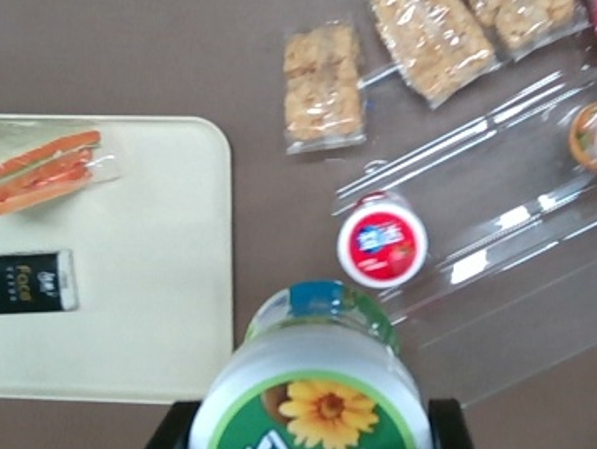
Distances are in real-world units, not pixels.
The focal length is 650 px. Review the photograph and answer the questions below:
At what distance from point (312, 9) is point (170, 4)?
4.94 inches

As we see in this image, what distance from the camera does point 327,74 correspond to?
522 millimetres

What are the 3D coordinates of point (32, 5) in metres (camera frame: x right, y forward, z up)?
(-0.236, 0.588, 0.195)

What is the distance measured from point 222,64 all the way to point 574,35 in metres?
0.306

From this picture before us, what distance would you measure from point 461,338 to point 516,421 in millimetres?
96

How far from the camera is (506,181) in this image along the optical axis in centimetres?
55.2

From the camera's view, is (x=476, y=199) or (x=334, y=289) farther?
(x=476, y=199)

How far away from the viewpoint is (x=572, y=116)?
1.748 feet

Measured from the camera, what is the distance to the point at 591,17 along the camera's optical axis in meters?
0.491

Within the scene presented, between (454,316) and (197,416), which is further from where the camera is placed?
(454,316)

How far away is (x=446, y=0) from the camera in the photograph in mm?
501

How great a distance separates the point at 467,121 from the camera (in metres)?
0.548

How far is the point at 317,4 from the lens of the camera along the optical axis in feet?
1.812

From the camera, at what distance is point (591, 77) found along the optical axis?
0.523 metres

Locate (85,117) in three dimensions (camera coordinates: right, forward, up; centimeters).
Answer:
(-19.0, 59.4, 9.7)

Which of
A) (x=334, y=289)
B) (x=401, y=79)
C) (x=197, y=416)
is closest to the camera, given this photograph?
(x=197, y=416)

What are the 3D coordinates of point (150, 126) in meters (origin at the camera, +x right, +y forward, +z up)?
(-0.131, 0.588, 0.089)

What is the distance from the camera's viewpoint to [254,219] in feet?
1.939

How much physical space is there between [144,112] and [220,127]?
7.1cm

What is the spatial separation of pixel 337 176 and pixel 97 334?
0.892 ft

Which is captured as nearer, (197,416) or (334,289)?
(197,416)

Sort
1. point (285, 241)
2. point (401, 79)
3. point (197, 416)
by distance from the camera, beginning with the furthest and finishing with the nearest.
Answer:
point (285, 241), point (401, 79), point (197, 416)

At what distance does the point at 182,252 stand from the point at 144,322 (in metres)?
0.077
